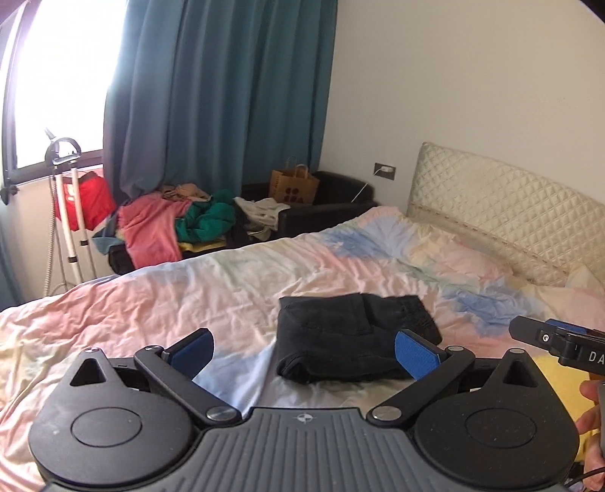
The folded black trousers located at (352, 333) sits 21.5 inches from the camera.
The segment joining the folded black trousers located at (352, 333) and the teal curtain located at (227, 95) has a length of 67.5 inches.
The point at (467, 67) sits 42.6 inches from the camera.
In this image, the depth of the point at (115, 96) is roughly 43.9 inches.
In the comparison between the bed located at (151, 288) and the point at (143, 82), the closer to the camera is the bed located at (151, 288).
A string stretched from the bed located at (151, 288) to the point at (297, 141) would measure 67.6 inches.
